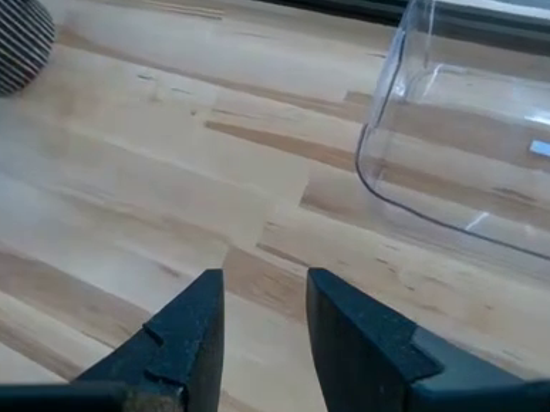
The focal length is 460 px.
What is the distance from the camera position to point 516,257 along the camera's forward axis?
36.8 centimetres

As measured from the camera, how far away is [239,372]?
380 mm

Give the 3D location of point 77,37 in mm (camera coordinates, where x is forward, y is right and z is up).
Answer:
(488, -219, 186)

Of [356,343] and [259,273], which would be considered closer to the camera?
[356,343]

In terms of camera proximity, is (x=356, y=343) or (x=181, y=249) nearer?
(x=356, y=343)

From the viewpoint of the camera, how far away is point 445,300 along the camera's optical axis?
36.9 centimetres

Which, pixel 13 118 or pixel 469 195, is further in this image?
pixel 13 118

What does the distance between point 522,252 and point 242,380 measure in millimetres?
240

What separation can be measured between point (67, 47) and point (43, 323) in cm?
29.7

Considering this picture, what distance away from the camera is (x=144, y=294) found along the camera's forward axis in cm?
40.8

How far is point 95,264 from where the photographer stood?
423mm

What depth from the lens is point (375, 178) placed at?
1.310ft

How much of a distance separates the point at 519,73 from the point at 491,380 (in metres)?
0.402

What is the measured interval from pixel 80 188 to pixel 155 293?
13.6 cm

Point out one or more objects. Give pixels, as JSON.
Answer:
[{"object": "clear basket", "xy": [515, 151]}]

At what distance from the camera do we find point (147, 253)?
41.7cm

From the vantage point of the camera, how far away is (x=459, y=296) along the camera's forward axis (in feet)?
1.209

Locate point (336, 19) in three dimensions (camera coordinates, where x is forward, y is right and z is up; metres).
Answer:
(0.440, 0.056, 0.175)
